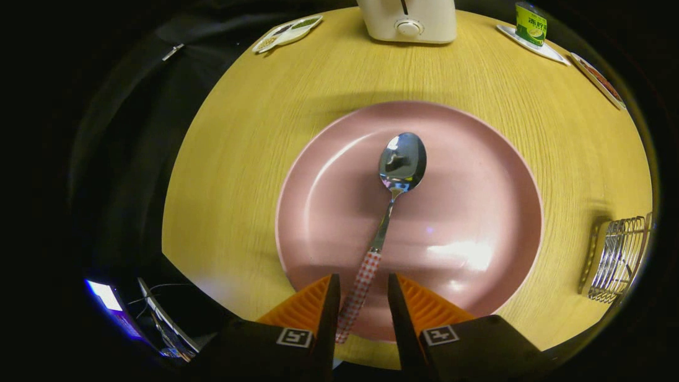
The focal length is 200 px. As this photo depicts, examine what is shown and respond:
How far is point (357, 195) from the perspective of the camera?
15.9cm

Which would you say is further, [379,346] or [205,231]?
[205,231]

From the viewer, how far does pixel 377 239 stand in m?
0.14

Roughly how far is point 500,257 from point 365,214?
0.369ft

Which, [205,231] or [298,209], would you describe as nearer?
[298,209]

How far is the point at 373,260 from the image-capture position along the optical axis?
129 millimetres

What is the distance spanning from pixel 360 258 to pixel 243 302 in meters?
0.16

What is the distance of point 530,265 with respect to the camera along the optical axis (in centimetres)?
8.1

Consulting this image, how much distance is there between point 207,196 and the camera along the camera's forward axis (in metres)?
0.24

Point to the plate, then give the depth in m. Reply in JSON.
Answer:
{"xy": [471, 255], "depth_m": 0.116}

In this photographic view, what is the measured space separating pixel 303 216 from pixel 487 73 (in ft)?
0.90

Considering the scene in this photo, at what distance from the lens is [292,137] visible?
208mm

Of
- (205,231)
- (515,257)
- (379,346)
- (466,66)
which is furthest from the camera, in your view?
(205,231)

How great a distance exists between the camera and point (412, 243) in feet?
0.44

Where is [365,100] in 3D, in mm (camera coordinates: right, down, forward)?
(24, -109, 191)

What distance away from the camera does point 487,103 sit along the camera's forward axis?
0.14m

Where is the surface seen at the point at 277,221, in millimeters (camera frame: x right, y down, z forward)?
(-49, 26, 150)

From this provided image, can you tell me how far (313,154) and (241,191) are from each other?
0.11 metres

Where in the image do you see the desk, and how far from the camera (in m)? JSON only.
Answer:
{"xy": [241, 155], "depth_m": 0.231}
